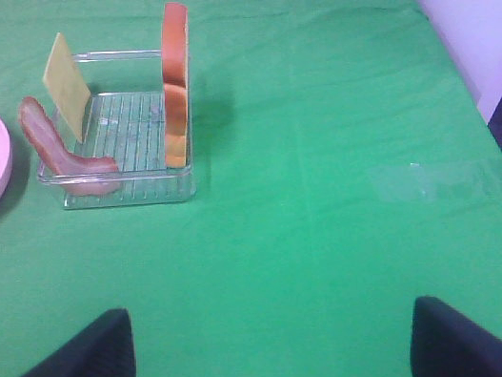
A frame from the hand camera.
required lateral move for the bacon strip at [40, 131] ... Left.
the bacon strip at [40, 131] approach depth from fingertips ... 319 millimeters.
